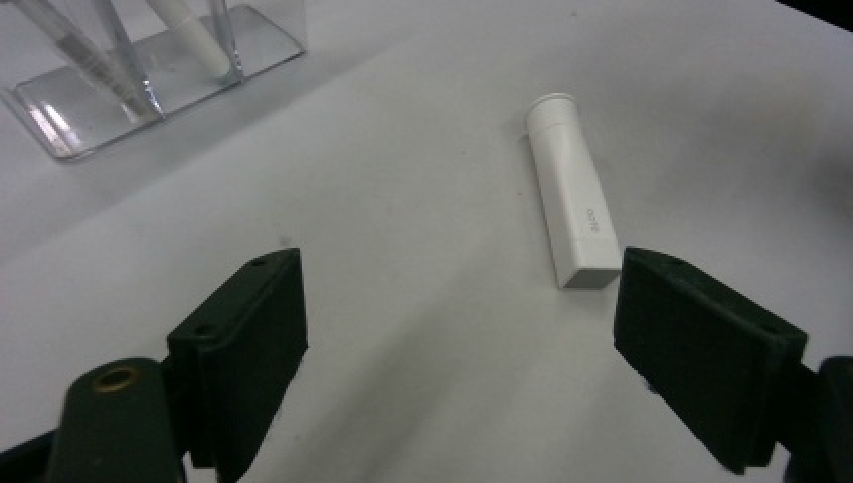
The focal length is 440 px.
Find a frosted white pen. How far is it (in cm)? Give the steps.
Position in the image: (584, 246)
Edges: (541, 197), (600, 185)
Span in the image = √((600 − 541)² + (197 − 185)²) = 60 px
Physical span ≈ 2.4 cm
Depth = focal length × physical span / span in the image = 440 × 2.4 / 60 = 17.6 cm
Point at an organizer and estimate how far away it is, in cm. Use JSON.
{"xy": [113, 63], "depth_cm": 16.3}
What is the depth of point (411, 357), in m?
0.152
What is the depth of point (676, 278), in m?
0.081
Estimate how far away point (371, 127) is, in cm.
21.0
